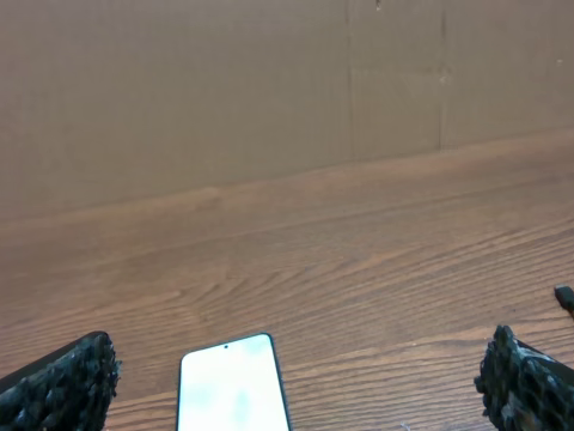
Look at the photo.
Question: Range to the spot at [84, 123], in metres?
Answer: 0.572m

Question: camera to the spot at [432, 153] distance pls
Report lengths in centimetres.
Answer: 62.1cm

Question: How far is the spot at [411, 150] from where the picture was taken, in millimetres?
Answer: 635mm

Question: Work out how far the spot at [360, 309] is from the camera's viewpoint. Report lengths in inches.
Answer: 13.5in

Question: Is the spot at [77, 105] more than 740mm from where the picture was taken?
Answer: No

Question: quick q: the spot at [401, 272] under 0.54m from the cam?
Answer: Yes

